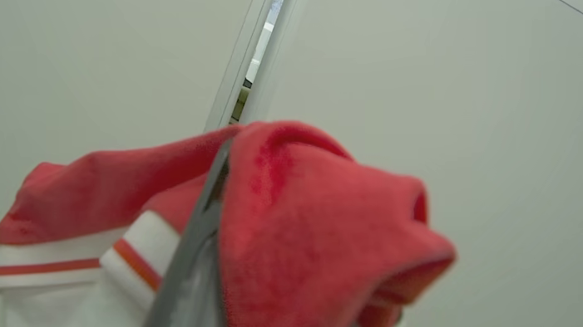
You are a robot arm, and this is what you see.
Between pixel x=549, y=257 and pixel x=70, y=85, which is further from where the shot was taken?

Pixel x=549, y=257

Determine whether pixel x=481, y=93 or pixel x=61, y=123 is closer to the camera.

Pixel x=61, y=123

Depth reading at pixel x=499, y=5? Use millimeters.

724 mm

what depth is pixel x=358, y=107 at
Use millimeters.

642 mm

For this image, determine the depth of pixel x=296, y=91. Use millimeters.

603 mm

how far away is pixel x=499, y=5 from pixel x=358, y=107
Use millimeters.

336 mm

